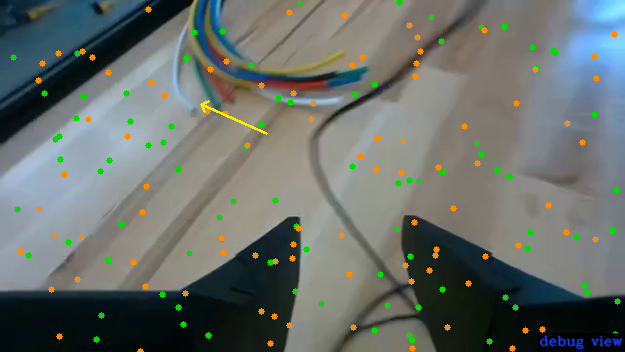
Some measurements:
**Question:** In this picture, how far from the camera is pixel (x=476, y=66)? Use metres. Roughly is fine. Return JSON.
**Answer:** {"answer_m": 0.26}

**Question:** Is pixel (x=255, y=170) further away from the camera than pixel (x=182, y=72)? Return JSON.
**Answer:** {"answer": false}

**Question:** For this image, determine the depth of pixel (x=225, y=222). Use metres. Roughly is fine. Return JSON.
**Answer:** {"answer_m": 0.20}

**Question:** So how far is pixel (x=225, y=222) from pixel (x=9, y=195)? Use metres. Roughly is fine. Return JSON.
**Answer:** {"answer_m": 0.17}

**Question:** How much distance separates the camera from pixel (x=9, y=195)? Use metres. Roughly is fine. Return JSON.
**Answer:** {"answer_m": 0.23}

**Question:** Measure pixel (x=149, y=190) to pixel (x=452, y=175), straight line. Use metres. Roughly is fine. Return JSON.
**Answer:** {"answer_m": 0.20}

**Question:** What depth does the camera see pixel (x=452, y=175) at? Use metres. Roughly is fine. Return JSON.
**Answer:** {"answer_m": 0.20}

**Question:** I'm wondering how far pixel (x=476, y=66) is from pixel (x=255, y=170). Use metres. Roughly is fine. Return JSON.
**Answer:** {"answer_m": 0.20}

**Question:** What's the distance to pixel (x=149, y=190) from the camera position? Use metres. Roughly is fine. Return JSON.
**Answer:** {"answer_m": 0.22}

